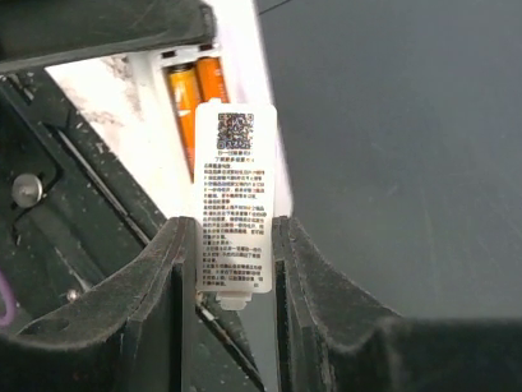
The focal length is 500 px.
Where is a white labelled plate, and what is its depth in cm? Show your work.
Location: (236, 179)
Endpoints: (232, 309), (235, 102)
Apparent size = √((235 − 232)² + (309 − 102)²) = 207 px
Real size ≈ 6.2 cm
Distance = focal length × real size / apparent size = 500 × 6.2 / 207 = 15.0 cm
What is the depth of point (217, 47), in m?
0.170
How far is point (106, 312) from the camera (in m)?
0.078
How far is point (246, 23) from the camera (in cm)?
17.0
